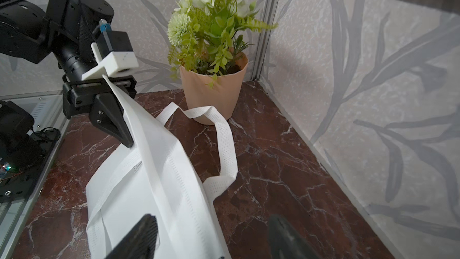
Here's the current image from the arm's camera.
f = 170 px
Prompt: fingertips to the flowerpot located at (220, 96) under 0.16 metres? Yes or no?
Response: no

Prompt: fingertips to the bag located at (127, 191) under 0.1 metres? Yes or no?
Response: no

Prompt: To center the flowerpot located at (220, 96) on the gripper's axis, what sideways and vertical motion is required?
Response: 0.018 metres right, then 0.061 metres down

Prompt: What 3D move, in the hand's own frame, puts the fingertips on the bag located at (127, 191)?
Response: 0.124 metres left, then 0.108 metres down, then 0.120 metres forward

